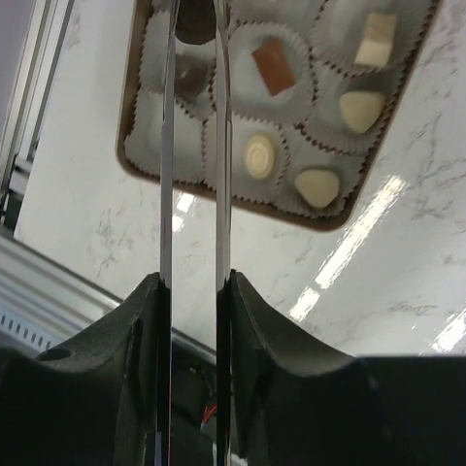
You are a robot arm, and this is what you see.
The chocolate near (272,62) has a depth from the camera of 28 cm.
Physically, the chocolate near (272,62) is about 4 cm in length.
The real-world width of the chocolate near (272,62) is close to 2 cm.
